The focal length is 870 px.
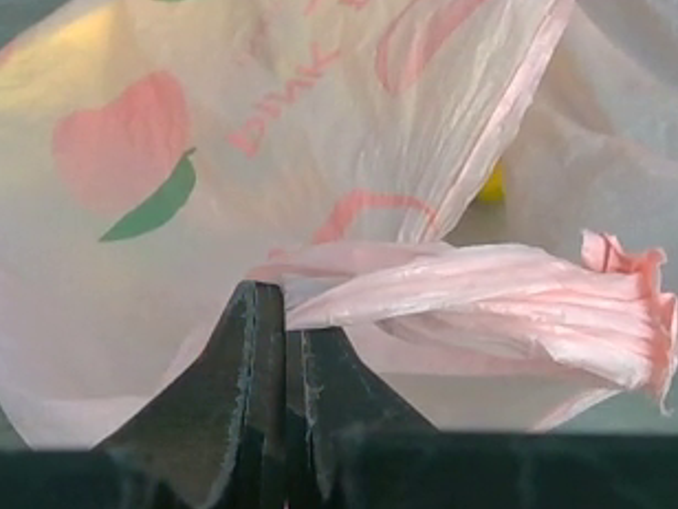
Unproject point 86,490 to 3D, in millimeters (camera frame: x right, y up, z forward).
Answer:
(-10, -9, 33)

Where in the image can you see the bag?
(476,104)

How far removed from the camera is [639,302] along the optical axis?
0.145m

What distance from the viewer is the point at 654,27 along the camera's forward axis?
0.348m

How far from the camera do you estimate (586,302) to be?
143 mm

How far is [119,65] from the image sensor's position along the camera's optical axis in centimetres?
37.9

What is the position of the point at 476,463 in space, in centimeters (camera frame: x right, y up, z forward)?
(0.5, -0.8, 3.5)

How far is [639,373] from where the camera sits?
0.482 feet

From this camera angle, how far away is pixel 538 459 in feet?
0.115

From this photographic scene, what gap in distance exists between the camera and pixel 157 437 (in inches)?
3.26

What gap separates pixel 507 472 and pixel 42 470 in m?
0.018

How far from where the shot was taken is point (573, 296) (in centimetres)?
14.3
